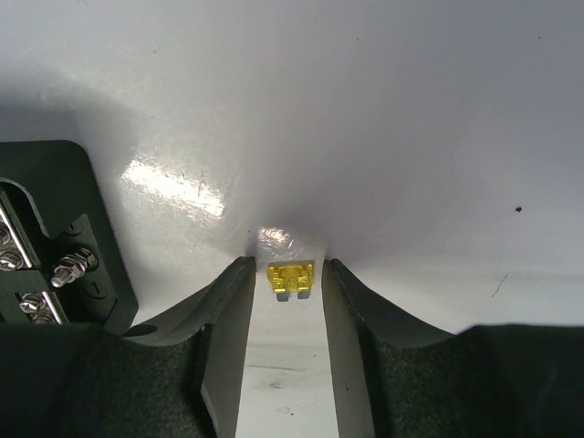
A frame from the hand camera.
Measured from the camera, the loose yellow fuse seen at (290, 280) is 15.2cm away.
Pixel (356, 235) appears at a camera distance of 14.4cm.
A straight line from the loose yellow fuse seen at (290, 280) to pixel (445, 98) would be 9.0cm long.
